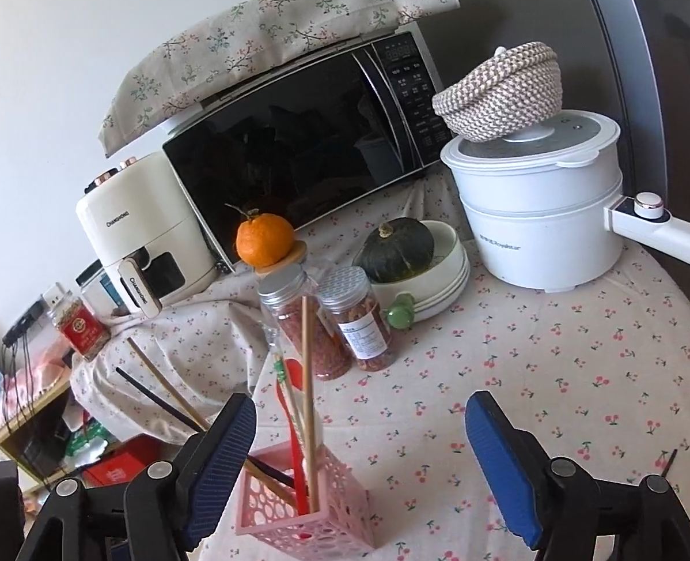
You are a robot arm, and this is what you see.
does the spot at pixel <647, 273> sit further than 20 centimetres away from the lens
Answer: Yes.
Of the spot at pixel <571, 223> and the spot at pixel <471, 305>, which one is farther from the camera? Tell me briefly.
Answer: The spot at pixel <471, 305>.
distance camera the spot at pixel <500, 49>
Round it. Tell me briefly.
Answer: Roughly 33 centimetres.
